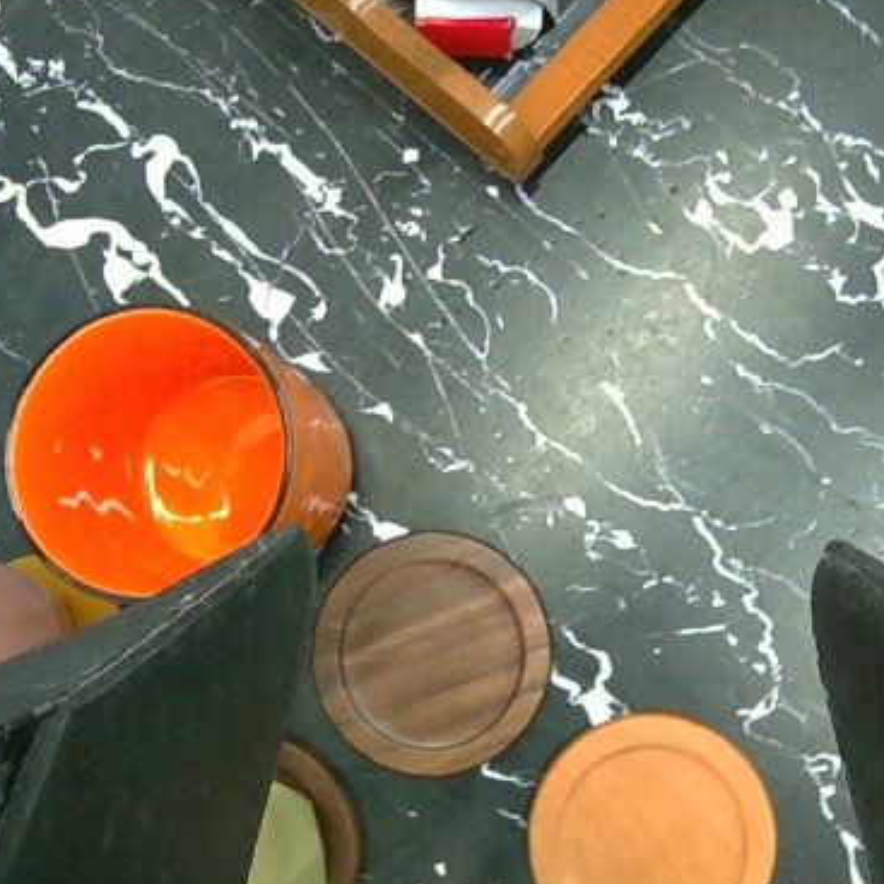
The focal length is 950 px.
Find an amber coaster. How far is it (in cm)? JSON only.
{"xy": [651, 817], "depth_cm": 34.2}
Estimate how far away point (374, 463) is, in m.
0.363
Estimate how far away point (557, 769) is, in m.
0.345
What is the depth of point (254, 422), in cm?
35.7
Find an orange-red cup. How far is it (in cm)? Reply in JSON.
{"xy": [169, 439], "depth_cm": 35.1}
